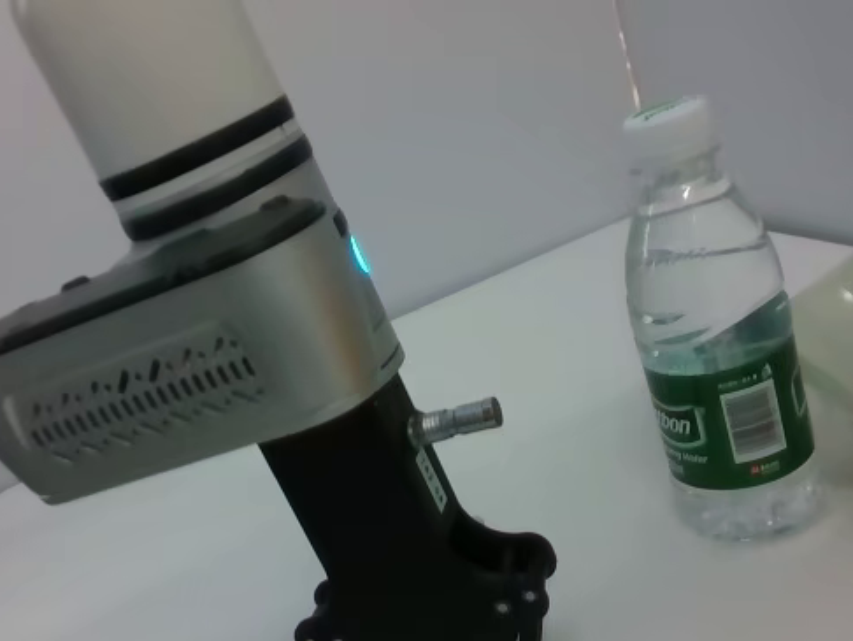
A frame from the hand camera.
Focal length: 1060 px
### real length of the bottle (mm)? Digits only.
177

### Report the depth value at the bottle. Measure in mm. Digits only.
394

